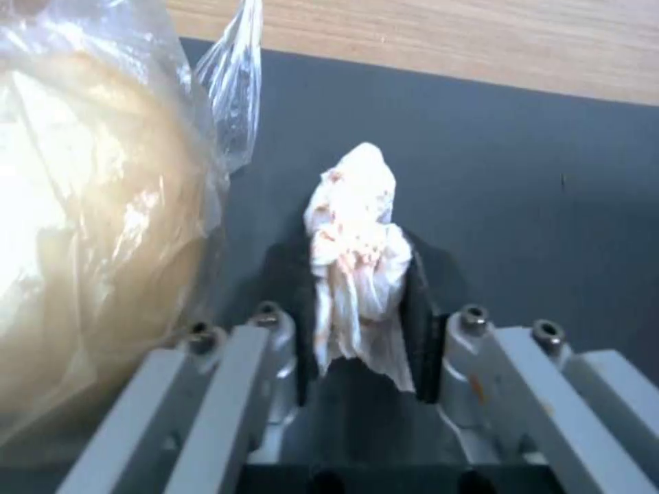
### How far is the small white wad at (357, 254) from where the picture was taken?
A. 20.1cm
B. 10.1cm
B.

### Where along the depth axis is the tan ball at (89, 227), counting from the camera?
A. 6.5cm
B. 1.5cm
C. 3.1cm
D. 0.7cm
A.

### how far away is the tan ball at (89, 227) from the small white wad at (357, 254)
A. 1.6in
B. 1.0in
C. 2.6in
C.

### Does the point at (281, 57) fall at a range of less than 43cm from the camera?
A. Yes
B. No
A.

